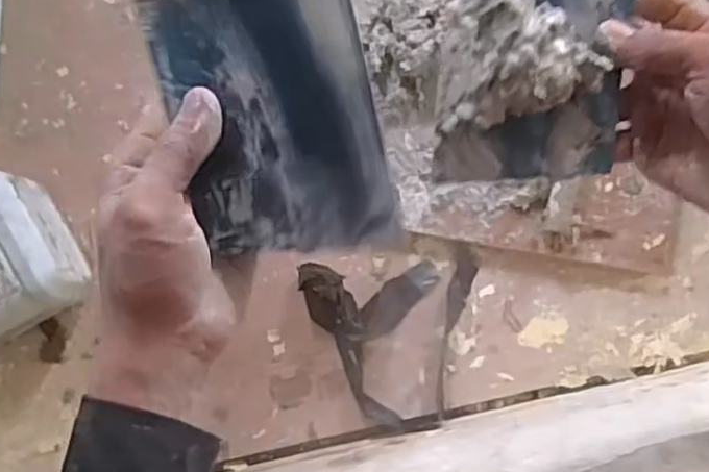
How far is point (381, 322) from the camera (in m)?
0.722
